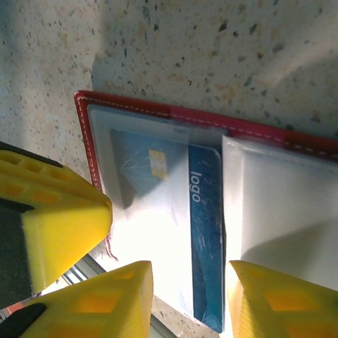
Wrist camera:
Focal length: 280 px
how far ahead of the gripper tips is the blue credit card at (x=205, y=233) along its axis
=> Around 1.2 cm to go.
